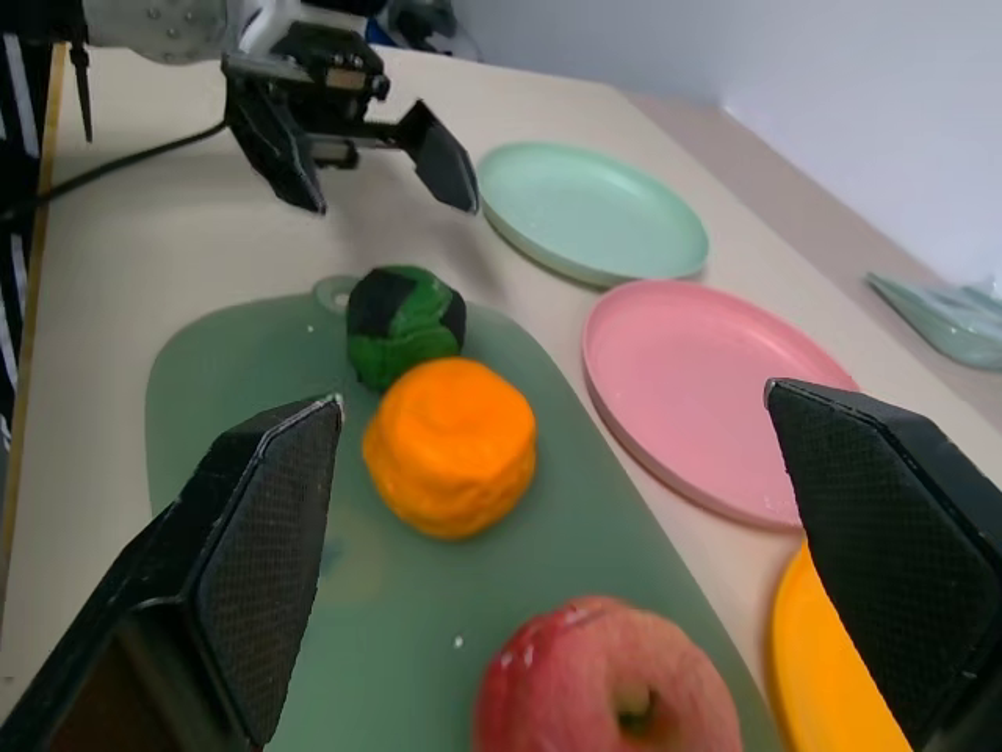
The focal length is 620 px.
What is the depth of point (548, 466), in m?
0.310
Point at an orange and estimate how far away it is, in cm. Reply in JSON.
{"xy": [450, 434], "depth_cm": 23.6}
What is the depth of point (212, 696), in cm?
6.1
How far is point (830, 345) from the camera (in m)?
0.481
